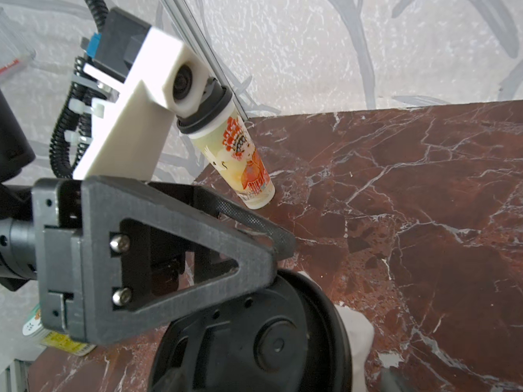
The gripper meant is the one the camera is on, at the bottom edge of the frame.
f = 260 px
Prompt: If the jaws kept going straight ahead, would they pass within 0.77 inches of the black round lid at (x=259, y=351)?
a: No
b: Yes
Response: b

